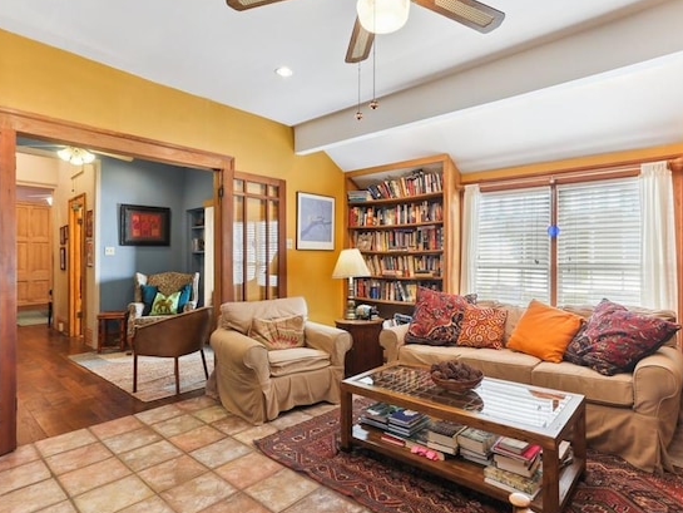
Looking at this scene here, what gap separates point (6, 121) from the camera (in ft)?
8.65

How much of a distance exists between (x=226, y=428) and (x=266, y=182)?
2346 millimetres

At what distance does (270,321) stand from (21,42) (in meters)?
2.54

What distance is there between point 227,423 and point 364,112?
9.28 ft

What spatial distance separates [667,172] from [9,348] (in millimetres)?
4722

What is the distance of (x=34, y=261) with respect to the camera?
8.47 metres

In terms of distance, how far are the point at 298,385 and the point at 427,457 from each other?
1266 millimetres

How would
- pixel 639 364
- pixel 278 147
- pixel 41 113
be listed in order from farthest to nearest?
pixel 278 147 > pixel 41 113 > pixel 639 364

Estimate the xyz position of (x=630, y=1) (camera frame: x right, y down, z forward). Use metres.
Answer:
(1.57, -1.38, 2.04)

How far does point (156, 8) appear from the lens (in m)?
2.29

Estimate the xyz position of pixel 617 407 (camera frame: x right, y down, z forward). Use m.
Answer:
(1.64, 0.89, 2.24)

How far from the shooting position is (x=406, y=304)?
4284mm

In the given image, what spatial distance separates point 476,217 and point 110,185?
4781 mm

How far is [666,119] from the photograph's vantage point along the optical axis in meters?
2.78

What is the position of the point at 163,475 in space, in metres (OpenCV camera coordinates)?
(-0.96, 1.19, 2.19)

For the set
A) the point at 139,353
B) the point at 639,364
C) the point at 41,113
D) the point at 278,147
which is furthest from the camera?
the point at 278,147

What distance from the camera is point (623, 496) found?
1.85 meters

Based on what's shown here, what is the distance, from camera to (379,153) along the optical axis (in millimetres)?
4286

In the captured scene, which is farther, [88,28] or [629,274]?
[629,274]

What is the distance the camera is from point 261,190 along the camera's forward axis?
4089 mm

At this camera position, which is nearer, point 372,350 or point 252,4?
point 252,4

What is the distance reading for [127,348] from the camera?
520 cm

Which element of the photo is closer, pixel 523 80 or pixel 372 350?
pixel 523 80
